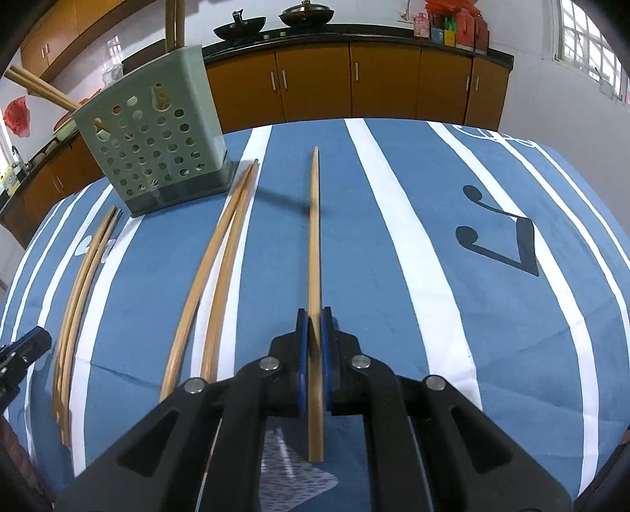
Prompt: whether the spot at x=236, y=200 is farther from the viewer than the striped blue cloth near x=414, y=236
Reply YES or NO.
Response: YES

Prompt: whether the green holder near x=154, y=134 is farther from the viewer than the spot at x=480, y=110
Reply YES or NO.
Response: NO

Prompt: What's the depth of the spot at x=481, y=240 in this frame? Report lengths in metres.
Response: about 0.155 metres

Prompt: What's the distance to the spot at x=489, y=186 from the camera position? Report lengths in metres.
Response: about 0.199 metres

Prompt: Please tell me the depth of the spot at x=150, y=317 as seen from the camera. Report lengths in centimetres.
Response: about 13.7 centimetres

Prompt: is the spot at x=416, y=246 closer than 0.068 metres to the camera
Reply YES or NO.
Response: NO

